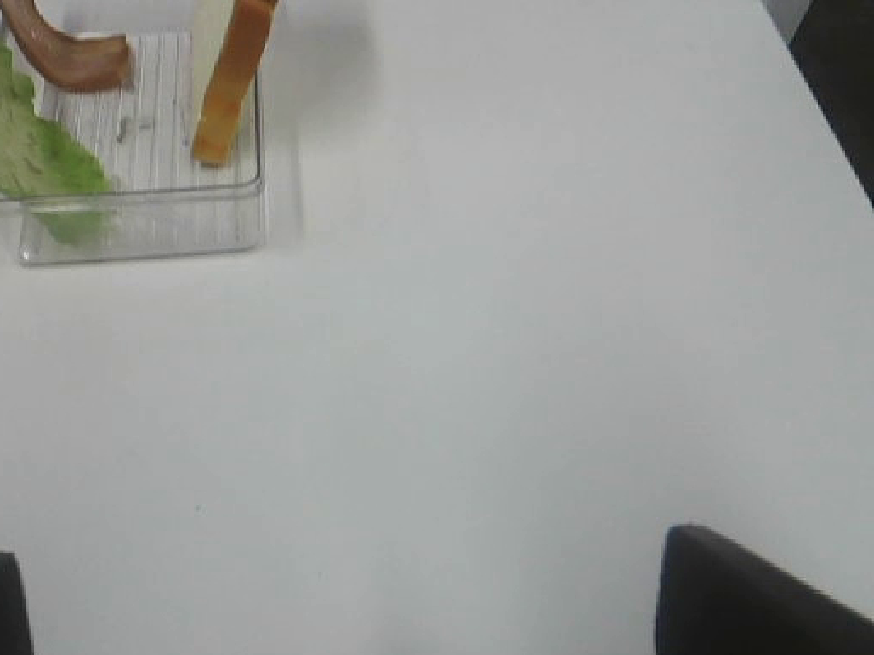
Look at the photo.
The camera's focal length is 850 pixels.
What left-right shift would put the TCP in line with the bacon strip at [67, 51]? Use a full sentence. Laterally, the bacon strip at [67, 51] lies away from the gripper tips by 13.5 centimetres to the left.
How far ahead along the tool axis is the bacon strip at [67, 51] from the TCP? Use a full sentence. Looking down the gripper's axis, the fingertips are behind the bacon strip at [67, 51] by 39.9 centimetres.
